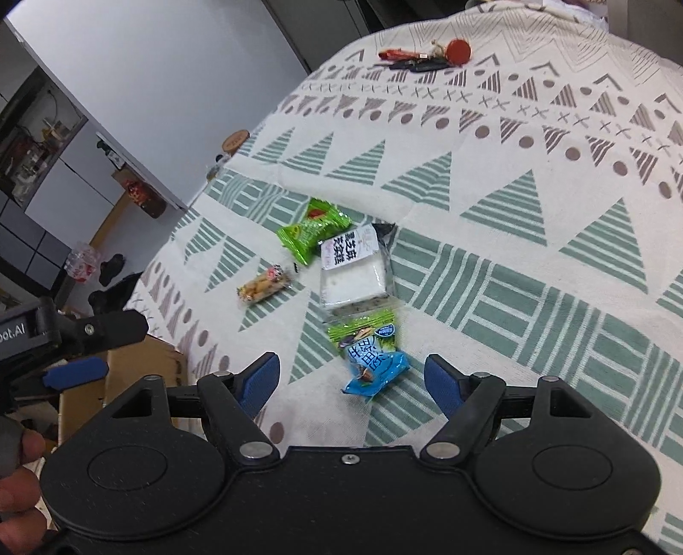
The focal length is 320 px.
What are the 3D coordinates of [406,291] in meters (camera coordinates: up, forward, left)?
(-0.008, 0.232, -0.041)

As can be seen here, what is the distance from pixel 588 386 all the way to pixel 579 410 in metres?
0.112

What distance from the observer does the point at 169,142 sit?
3.659ft

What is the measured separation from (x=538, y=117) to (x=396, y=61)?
27.1 cm

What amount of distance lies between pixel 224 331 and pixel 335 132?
275mm

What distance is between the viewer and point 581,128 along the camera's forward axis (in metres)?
0.223

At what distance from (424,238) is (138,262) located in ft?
5.595

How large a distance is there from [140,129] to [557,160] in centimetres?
139.4

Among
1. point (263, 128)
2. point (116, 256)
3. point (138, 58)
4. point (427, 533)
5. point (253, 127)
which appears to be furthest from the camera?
point (116, 256)

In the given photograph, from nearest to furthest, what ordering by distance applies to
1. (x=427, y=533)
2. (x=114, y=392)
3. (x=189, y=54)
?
(x=427, y=533) < (x=114, y=392) < (x=189, y=54)

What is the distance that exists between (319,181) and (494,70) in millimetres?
273

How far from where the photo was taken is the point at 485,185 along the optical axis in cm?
24.3

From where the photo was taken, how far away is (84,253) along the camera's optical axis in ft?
5.508

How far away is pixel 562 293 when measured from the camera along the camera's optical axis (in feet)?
0.567

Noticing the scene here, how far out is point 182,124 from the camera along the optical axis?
1.121 meters

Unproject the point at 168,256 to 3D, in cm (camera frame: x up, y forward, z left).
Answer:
(3.6, 41.3, 26.5)

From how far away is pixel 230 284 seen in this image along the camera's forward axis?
1.080ft

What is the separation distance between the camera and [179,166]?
1200 mm

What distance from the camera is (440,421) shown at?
176 millimetres

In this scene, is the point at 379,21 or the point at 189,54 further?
the point at 189,54

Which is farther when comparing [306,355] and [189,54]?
[189,54]

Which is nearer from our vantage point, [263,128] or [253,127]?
[263,128]

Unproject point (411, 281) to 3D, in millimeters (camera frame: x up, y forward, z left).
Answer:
(0, 234, -46)
